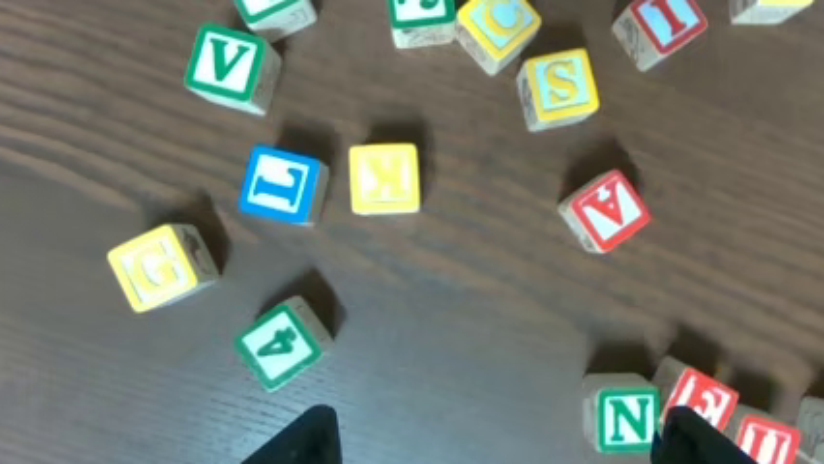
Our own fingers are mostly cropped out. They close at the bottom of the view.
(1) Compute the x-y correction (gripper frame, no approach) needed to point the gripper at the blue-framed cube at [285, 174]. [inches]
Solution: 3.6 inches left, then 1.3 inches down
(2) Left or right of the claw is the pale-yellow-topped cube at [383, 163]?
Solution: Left
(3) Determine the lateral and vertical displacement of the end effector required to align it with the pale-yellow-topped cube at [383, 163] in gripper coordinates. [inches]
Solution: 1.9 inches left, then 1.2 inches down
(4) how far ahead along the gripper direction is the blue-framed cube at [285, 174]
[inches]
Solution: 7.4 inches
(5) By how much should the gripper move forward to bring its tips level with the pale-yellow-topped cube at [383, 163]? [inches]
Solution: 7.7 inches
